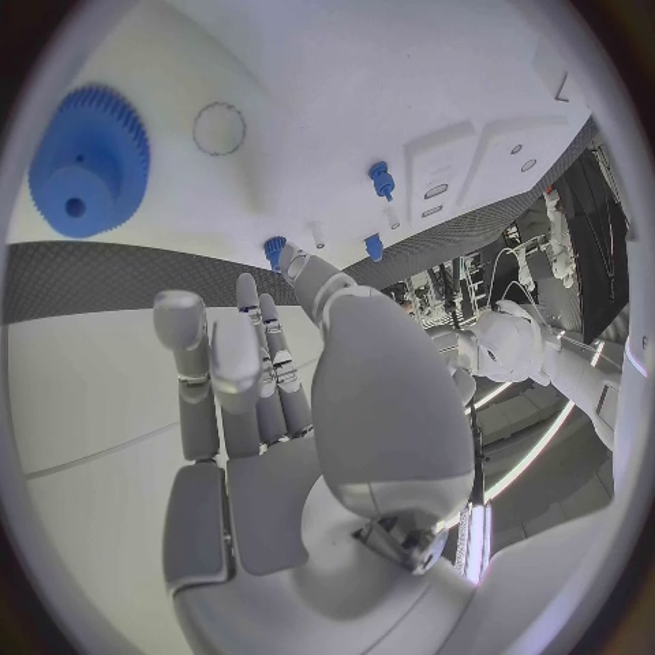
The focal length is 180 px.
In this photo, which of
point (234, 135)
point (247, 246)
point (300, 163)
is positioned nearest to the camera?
point (234, 135)

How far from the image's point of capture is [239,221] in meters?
0.118

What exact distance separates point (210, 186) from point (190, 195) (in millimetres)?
13

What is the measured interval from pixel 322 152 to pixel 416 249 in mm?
309

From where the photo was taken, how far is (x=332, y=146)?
0.085 meters

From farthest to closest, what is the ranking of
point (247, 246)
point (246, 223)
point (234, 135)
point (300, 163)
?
1. point (247, 246)
2. point (246, 223)
3. point (300, 163)
4. point (234, 135)

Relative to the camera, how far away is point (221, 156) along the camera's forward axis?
0.067 metres

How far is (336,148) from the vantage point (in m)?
0.087

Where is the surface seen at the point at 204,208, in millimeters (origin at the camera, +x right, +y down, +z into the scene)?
(-74, -60, 92)

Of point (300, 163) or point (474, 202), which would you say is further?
point (474, 202)

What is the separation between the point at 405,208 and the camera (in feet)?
0.549

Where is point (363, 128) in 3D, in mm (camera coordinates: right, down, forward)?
(23, -88, 78)

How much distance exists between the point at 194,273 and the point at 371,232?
20.2 cm

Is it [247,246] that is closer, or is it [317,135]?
[317,135]

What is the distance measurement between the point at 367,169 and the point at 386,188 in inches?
0.69

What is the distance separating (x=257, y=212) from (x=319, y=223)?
61 mm

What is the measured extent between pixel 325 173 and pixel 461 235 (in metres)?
0.370

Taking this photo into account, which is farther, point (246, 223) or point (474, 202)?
point (474, 202)

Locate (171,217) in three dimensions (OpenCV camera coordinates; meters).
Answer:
(-0.094, -0.055, 0.084)

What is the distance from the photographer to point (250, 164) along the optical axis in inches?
3.12

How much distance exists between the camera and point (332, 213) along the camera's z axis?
15.0 cm

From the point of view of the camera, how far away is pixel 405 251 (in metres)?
0.327

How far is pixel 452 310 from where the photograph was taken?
25.30 inches
